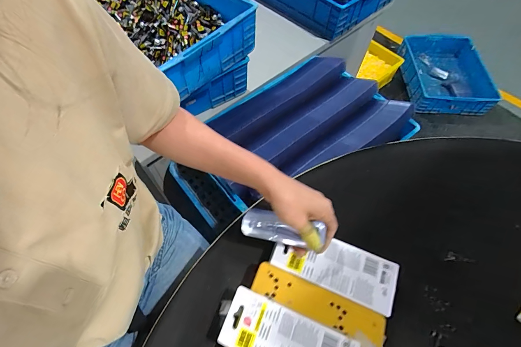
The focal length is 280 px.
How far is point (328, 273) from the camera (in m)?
0.389
